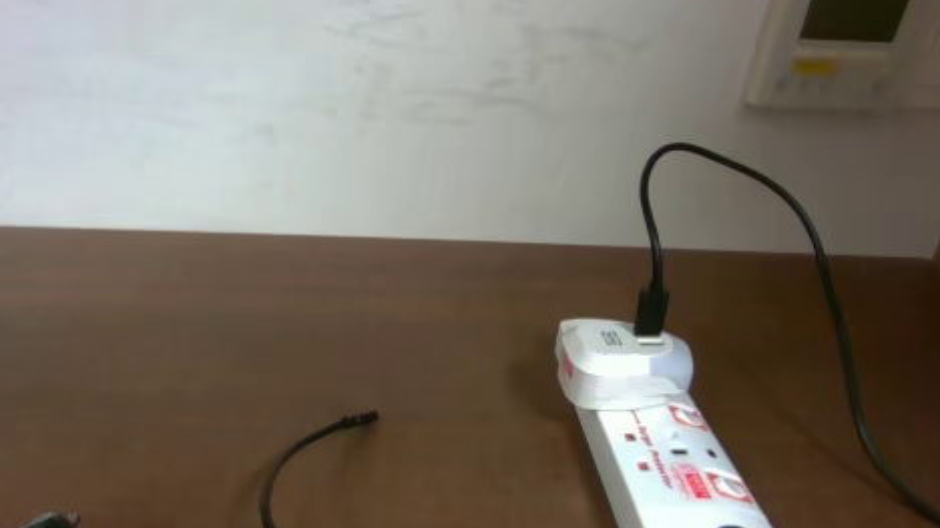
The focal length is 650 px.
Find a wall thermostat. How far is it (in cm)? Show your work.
Location: (854, 13)
Opposite edges: (764, 29), (926, 33)
Size in the image = sqrt((926 - 764)^2 + (33 - 29)^2) = 162 px
Physical size: about 13.5 cm
Distance from the camera = focal length * physical size / size in the image = 650 * 13.5 / 162 = 54.2 cm
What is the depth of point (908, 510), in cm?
34.2
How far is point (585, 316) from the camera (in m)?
0.509
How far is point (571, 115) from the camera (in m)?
0.571
